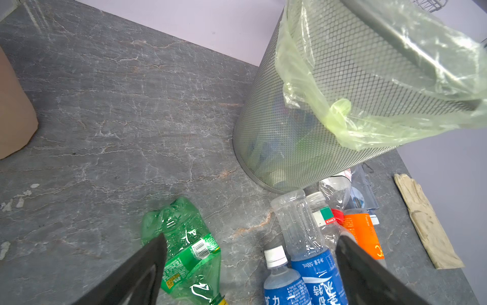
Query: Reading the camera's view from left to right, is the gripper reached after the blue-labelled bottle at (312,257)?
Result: No
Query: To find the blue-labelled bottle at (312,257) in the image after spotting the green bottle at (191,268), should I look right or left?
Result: Right
